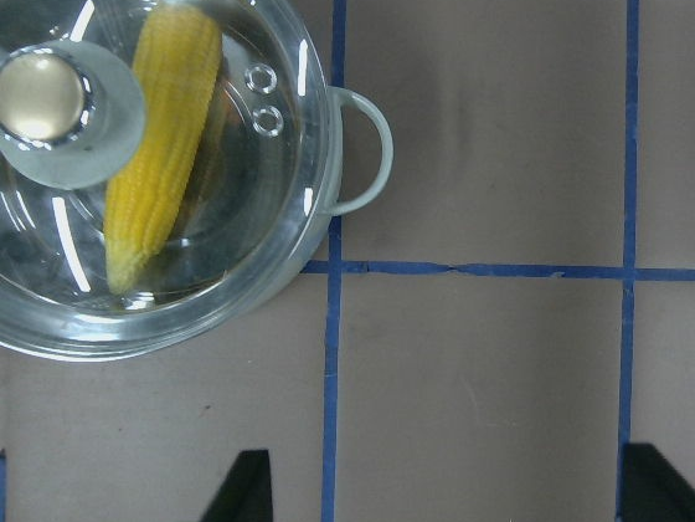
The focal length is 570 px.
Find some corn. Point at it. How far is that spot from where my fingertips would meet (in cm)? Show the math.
Where the fingertips would meet: pixel (443, 462), depth ≈ 16.0 cm
Corn: pixel (178, 54), depth ≈ 34.5 cm
Ahead = object depth − fingertip depth = 34.5 − 16.0 = 18.5 cm
Right of the fingertips ≈ -14.7 cm
Down from the fingertips ≈ -17.6 cm
Straight-line distance = √(ahead² + right² + down²) = √(18.5² + (-14.7)² + (-17.6)²) = 29.5 cm
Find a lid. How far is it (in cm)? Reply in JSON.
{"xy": [166, 124], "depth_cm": 34.8}
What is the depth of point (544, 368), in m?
0.459
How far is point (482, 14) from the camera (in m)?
0.454
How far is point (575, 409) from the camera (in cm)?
46.1
